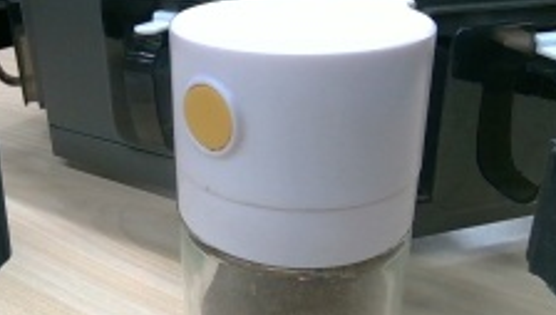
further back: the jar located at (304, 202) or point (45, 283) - point (45, 283)
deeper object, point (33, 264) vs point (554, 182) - point (33, 264)
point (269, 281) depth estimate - 0.133 m
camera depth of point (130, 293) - 0.261 m
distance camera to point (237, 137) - 0.117 m
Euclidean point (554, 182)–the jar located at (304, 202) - 0.049 m
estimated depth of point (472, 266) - 0.295 m
